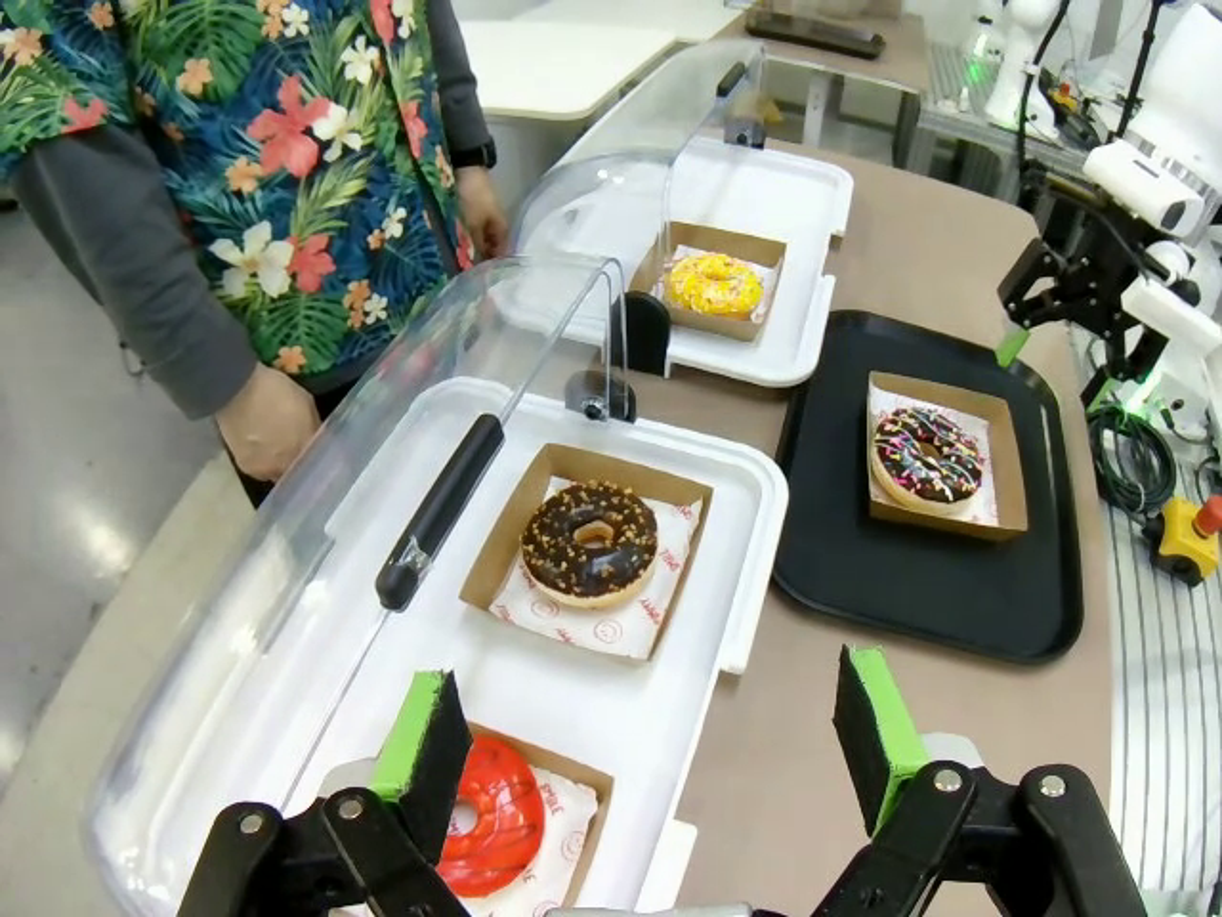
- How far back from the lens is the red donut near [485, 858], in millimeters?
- Around 330 mm
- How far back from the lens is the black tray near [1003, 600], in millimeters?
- Around 461 mm
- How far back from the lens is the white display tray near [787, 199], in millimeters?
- Around 826 mm
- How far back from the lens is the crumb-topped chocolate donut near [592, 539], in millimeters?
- Around 468 mm
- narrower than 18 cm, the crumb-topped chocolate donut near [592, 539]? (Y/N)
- Y
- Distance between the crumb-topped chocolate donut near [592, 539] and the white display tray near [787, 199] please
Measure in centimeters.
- Around 58.3 cm
